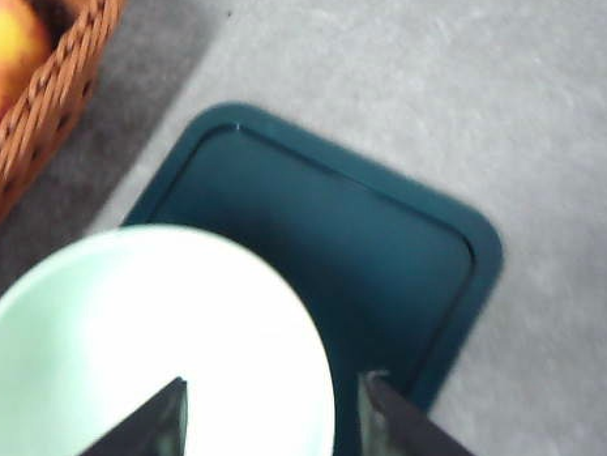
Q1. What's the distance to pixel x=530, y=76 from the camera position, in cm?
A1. 30.0

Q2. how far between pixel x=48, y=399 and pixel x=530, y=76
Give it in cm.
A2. 26.4

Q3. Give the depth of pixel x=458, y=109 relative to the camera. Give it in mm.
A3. 296

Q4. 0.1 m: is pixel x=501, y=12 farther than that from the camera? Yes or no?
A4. Yes

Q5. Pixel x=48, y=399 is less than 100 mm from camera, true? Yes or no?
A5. No

